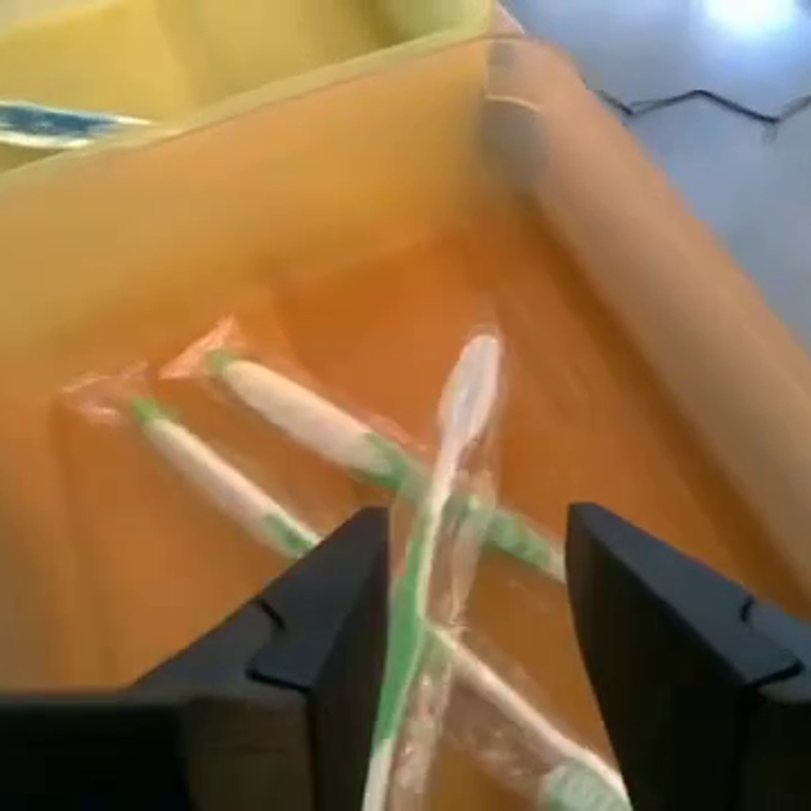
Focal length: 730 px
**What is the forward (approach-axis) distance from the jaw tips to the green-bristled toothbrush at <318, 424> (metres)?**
0.098

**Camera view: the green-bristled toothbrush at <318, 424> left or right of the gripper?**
left

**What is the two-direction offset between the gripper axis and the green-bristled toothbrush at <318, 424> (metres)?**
left: 0.040 / down: 0.023

